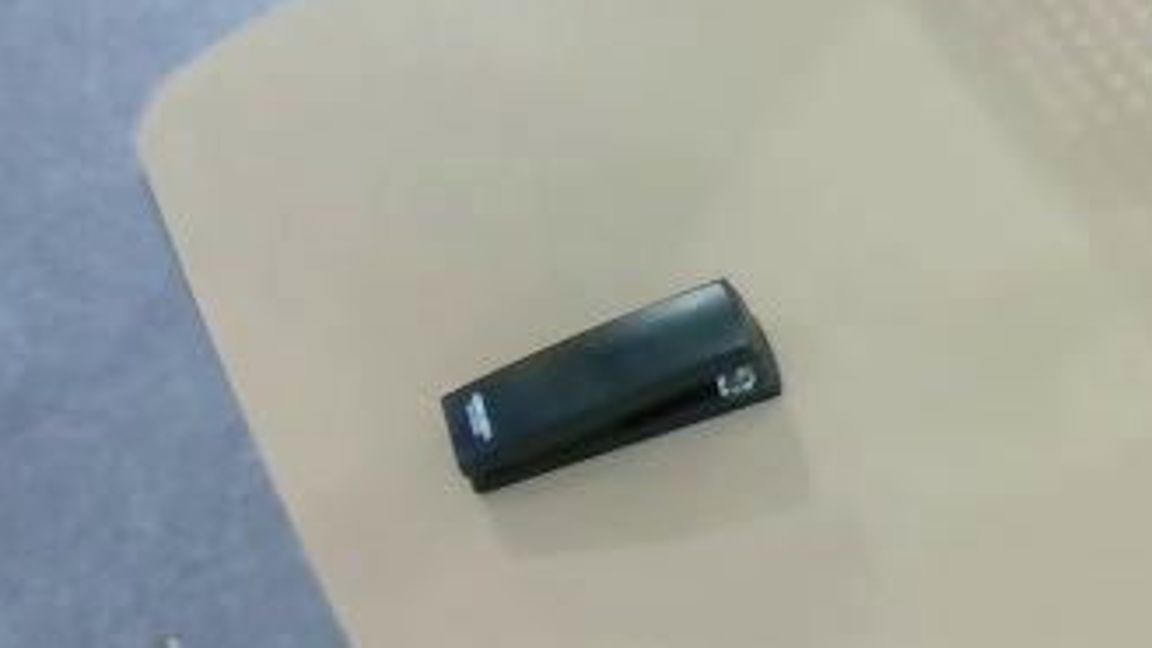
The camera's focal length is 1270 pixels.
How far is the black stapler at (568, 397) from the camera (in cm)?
44.4
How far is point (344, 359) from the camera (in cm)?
48.5
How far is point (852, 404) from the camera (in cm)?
47.0
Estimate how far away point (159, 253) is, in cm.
153.5
